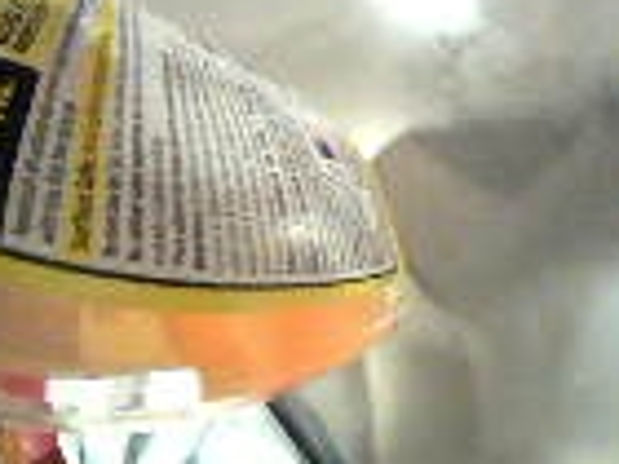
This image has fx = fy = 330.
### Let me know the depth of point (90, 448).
17.9 centimeters

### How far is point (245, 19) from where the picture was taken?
21.7 centimeters

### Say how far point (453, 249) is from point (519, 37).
10.2 centimeters

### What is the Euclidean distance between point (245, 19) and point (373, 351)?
24.1 centimeters

